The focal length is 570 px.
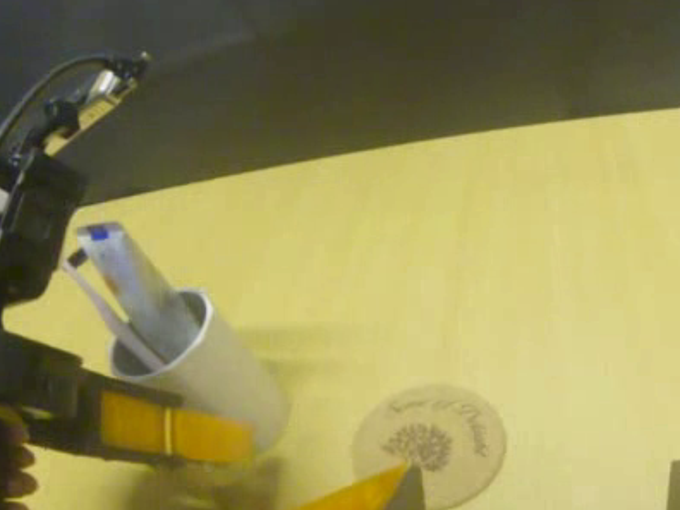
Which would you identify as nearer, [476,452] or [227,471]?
[476,452]

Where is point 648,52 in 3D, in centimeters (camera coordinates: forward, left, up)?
(45.8, -29.6, 23.9)

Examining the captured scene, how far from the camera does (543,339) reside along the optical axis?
13.37 inches

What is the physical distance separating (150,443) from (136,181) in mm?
628

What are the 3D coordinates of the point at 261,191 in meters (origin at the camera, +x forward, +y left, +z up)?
(0.663, 0.097, 0.084)

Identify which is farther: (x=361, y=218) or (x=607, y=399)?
(x=361, y=218)

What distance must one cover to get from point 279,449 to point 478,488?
0.14m

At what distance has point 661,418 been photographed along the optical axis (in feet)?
0.84

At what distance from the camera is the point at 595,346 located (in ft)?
1.04

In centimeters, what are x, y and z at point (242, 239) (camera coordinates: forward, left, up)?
(58.6, 10.5, 1.8)

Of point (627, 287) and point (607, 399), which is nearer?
point (607, 399)

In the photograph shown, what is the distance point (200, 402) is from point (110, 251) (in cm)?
10.7

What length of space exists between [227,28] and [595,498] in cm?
61.3

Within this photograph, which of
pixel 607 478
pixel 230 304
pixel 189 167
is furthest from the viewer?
pixel 189 167

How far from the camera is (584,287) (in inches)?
14.15

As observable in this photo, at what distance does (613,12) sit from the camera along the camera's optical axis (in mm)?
440

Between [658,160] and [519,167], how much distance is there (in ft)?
0.45

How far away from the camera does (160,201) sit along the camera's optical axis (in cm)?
75.3

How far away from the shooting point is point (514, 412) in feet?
1.00

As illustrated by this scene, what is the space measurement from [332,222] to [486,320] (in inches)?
8.95

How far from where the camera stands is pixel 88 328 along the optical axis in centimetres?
55.0

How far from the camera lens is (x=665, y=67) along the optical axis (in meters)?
0.46

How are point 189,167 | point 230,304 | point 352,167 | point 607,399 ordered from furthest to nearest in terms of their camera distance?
point 189,167, point 352,167, point 230,304, point 607,399
